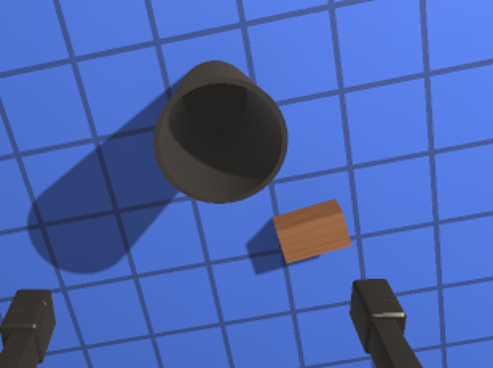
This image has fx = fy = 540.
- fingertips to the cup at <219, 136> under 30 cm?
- Yes.
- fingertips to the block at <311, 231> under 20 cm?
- No.
